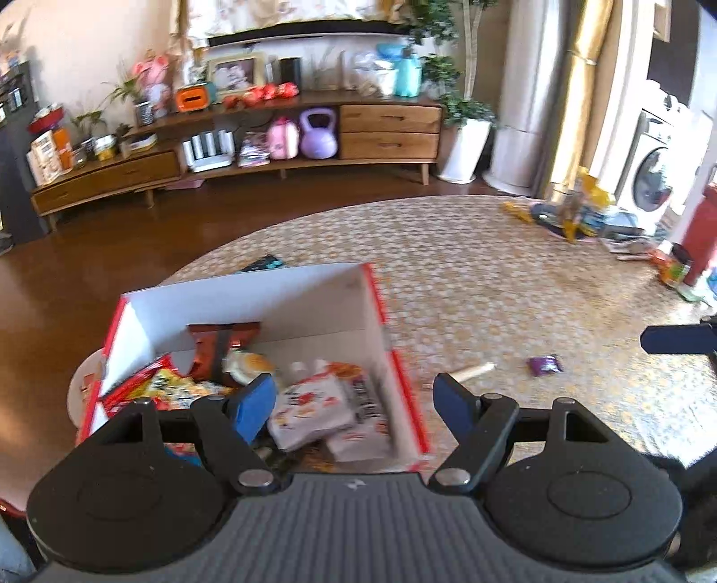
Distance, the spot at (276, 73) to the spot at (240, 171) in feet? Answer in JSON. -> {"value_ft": 1.9}
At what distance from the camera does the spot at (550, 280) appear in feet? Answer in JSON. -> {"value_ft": 1.6}
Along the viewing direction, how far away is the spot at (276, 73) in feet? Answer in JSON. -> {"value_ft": 4.8}
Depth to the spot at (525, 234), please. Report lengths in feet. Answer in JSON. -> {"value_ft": 1.9}
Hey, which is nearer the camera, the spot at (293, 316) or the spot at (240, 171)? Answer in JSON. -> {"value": "spot at (293, 316)"}
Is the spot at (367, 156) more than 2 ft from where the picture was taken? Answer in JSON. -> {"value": true}
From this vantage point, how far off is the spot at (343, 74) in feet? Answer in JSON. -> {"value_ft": 5.0}
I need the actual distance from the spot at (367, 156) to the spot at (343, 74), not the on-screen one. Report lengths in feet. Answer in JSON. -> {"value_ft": 1.7}
